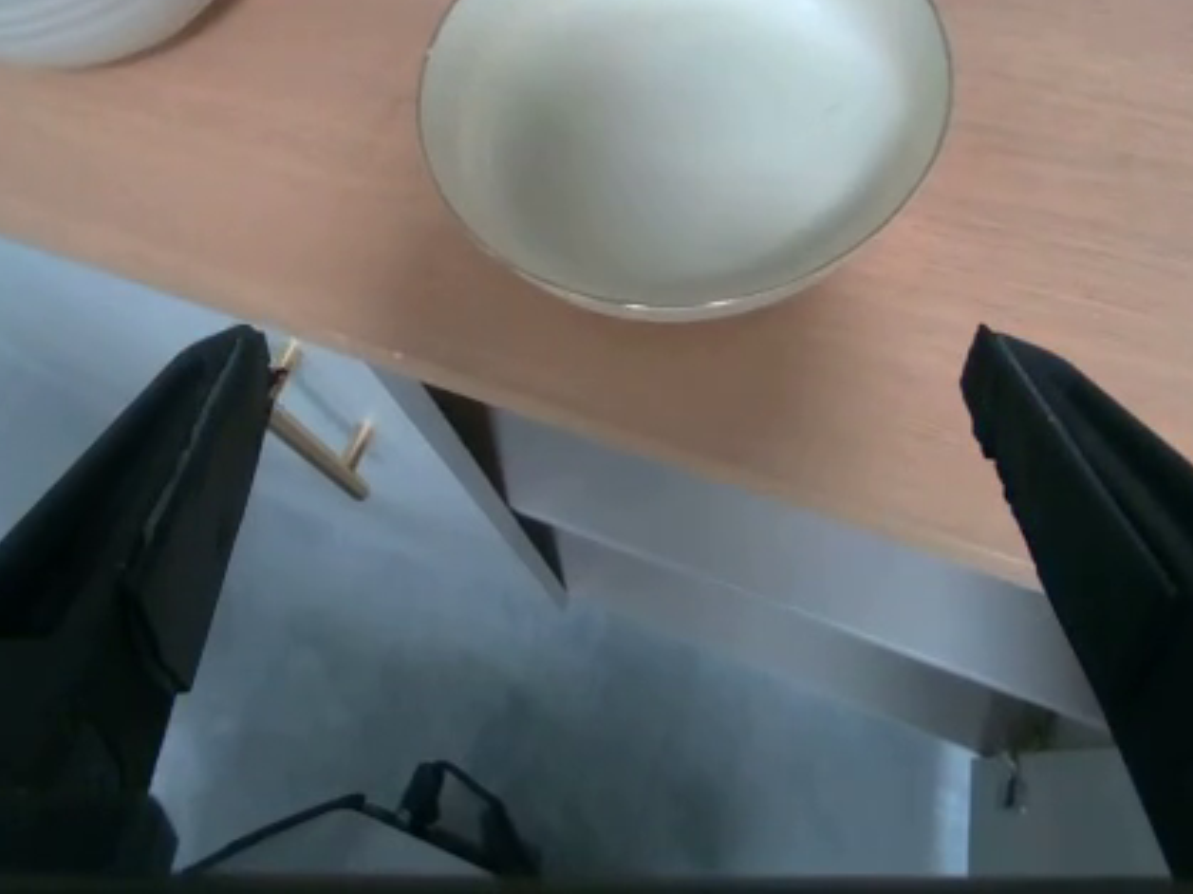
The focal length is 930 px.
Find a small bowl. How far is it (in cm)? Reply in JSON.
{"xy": [687, 78], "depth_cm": 29.6}
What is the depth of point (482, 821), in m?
0.929
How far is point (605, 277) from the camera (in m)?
0.267
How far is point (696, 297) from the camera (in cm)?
25.2
